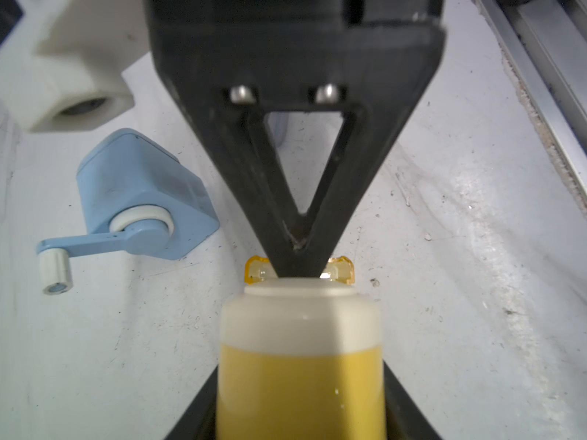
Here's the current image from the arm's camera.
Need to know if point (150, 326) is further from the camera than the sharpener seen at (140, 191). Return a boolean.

true

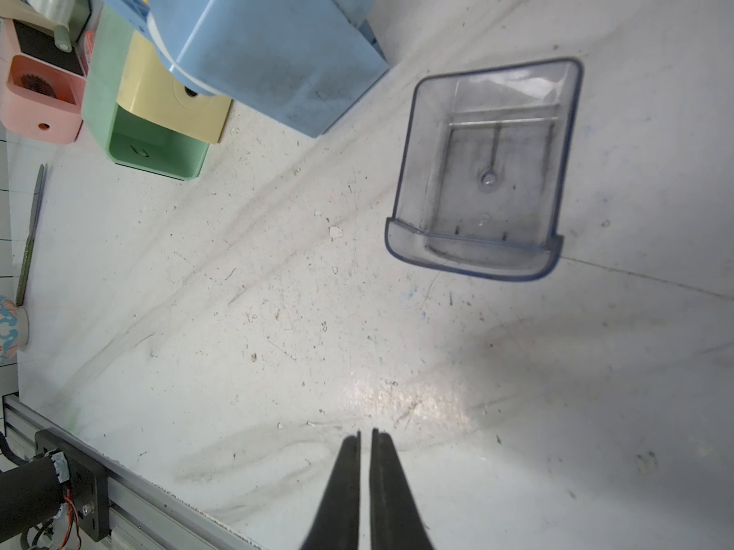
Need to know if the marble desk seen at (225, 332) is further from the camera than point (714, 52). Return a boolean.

true

